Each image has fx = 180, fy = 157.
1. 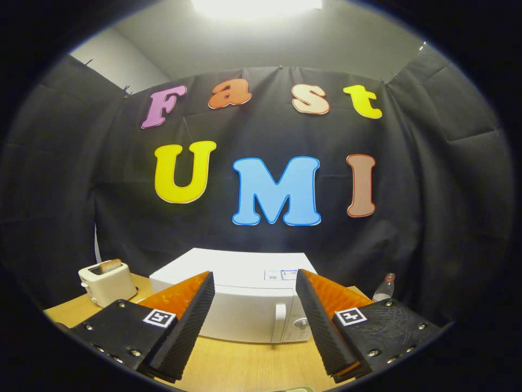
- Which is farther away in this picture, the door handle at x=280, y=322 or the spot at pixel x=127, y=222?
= spot at pixel x=127, y=222
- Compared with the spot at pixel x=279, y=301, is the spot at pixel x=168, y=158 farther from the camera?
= yes
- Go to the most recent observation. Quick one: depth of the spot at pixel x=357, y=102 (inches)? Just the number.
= 27.4
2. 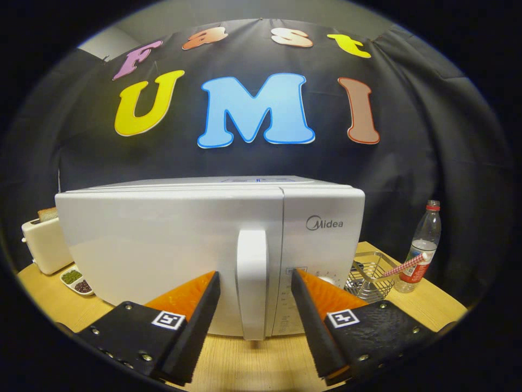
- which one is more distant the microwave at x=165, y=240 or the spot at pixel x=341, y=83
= spot at pixel x=341, y=83
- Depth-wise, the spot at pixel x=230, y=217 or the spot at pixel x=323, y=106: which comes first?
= spot at pixel x=230, y=217
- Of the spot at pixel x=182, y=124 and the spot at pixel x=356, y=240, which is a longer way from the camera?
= spot at pixel x=182, y=124
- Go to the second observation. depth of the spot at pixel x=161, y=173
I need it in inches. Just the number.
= 19.1
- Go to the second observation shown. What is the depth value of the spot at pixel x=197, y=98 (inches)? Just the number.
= 18.1
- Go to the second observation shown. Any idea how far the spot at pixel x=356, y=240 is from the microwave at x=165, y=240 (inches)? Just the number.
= 6.3
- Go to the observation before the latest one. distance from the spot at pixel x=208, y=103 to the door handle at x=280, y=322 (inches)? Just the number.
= 39.4
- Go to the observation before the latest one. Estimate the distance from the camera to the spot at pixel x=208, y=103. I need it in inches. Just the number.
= 29.5
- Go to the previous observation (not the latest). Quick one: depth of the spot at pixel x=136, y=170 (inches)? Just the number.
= 27.8
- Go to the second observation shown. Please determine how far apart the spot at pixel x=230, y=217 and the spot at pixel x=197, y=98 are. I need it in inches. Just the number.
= 21.0
